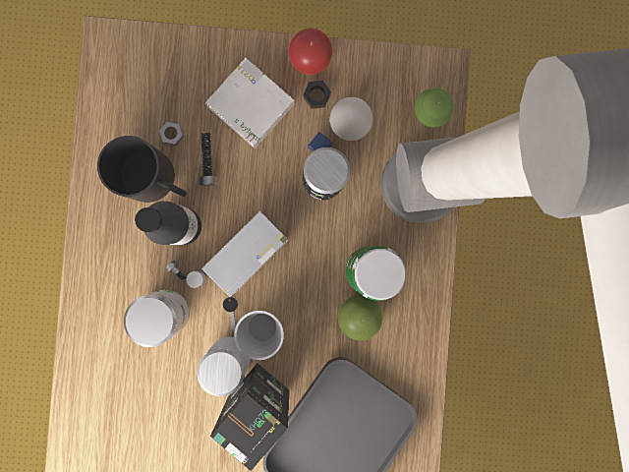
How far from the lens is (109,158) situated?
0.886 metres

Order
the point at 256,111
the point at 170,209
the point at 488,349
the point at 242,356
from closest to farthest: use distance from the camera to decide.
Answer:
1. the point at 170,209
2. the point at 242,356
3. the point at 256,111
4. the point at 488,349

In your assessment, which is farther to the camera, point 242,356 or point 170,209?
point 242,356

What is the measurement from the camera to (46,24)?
66.77 inches

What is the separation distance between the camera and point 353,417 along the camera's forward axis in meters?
0.963

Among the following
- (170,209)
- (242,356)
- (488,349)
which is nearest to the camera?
(170,209)

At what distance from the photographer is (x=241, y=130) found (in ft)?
3.065

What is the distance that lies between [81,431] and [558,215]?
0.847m

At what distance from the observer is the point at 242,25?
1713mm

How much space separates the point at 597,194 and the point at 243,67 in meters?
0.702

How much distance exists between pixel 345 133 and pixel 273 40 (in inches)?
7.89

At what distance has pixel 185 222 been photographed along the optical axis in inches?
32.44

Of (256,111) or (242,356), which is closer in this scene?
(242,356)

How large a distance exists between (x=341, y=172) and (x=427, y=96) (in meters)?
0.199

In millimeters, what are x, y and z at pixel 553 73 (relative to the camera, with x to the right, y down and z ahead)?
(136, -93, 344)

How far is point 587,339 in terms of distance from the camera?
5.666ft

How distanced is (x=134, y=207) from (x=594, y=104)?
0.779 meters

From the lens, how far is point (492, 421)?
1715mm

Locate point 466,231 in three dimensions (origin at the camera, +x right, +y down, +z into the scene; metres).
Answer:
(0.433, -0.013, 1.722)

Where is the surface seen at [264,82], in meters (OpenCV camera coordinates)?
(-0.077, -0.238, 0.937)

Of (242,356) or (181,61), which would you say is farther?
(181,61)

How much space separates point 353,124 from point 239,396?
42.7 cm

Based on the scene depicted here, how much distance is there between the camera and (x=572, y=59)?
1.097ft
